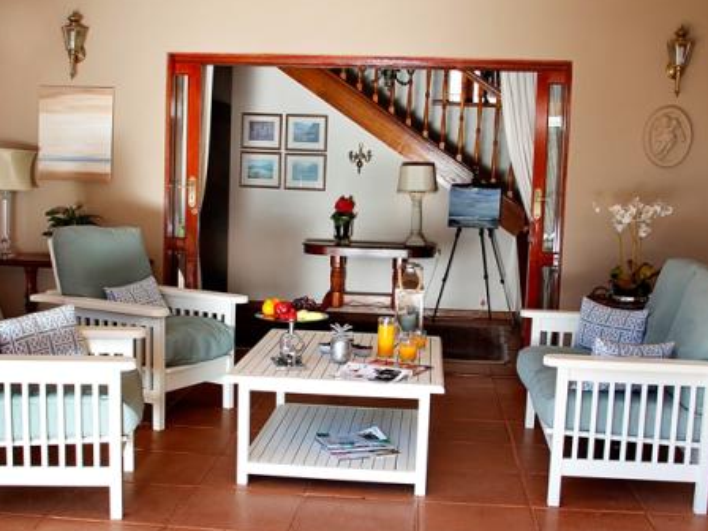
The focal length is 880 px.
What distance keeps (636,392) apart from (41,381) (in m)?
2.23

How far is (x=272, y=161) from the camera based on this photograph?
767cm

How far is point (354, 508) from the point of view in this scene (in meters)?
3.33

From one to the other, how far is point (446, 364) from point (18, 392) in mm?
3221

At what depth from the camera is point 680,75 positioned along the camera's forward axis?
5326mm

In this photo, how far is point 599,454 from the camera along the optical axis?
406cm

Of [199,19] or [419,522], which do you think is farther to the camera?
[199,19]

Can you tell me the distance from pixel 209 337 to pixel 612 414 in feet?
6.57

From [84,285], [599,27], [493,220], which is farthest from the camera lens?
[493,220]

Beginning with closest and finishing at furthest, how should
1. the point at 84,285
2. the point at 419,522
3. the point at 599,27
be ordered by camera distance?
the point at 419,522 → the point at 84,285 → the point at 599,27

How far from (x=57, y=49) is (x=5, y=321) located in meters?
2.86

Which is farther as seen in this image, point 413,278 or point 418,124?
point 418,124

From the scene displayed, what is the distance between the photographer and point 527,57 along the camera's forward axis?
541 centimetres

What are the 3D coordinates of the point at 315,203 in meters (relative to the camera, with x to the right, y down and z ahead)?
(-0.34, -0.55, 7.71)

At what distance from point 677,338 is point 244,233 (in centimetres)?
470

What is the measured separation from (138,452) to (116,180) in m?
2.36

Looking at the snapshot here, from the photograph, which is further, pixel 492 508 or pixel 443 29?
pixel 443 29

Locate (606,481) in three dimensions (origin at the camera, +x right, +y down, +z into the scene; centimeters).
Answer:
(106, 91, 375)

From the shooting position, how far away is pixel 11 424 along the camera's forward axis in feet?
9.99

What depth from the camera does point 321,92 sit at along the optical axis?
24.3 feet

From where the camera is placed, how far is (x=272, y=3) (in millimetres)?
5483

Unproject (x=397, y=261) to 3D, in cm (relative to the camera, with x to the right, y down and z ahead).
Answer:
(34, -3, 694)

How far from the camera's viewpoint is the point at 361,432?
3.84 m
